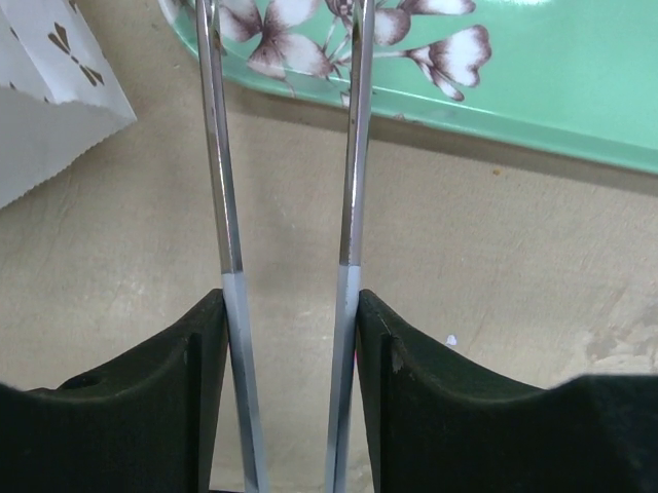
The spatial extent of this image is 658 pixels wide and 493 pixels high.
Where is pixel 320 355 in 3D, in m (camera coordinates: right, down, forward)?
(-0.004, 0.052, 0.211)

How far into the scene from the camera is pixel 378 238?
203mm

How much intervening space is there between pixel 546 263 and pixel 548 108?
0.234 ft

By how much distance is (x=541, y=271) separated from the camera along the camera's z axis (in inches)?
8.63

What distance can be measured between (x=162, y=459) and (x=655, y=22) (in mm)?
244

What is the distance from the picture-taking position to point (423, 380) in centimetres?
7.6

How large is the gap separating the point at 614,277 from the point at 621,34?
4.36 inches

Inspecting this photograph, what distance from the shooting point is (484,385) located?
7.4 centimetres

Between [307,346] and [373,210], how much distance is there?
0.071 metres

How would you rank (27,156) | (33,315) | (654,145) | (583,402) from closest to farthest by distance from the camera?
(583,402), (27,156), (33,315), (654,145)

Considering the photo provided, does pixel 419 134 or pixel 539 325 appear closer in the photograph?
pixel 419 134

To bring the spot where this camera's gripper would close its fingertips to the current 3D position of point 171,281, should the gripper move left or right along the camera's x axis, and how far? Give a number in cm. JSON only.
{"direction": "left", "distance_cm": 5.8}

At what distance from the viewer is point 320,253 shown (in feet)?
0.656

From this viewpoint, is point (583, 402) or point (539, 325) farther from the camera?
point (539, 325)

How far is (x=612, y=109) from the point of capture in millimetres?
202

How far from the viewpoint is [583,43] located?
0.636ft

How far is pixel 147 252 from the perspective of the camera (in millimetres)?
187

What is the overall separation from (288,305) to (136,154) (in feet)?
0.303

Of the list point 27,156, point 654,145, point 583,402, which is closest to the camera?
point 583,402

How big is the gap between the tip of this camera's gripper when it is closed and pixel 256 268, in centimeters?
5.2

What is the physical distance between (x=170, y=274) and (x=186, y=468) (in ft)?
0.388

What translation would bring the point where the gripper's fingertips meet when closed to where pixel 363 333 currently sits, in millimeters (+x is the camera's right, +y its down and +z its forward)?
(22, 7, -22)

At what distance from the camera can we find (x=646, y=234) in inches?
8.81

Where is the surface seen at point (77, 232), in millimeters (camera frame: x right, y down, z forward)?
(-107, -6, 181)

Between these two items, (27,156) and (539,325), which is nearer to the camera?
(27,156)

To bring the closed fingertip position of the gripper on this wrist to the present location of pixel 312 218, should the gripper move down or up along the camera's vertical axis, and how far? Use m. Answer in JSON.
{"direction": "up", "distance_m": 0.030}

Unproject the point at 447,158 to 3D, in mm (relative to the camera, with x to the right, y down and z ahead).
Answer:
(52, -39, 200)
